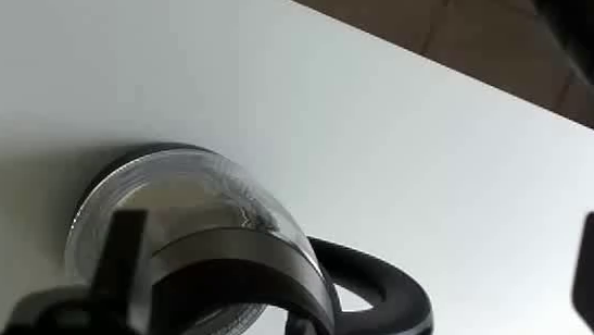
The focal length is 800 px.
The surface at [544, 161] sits 698 mm from the camera.
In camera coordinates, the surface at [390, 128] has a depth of 643 mm.
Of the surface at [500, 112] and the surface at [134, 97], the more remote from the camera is the surface at [500, 112].
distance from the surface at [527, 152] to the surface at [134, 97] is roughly 333 mm
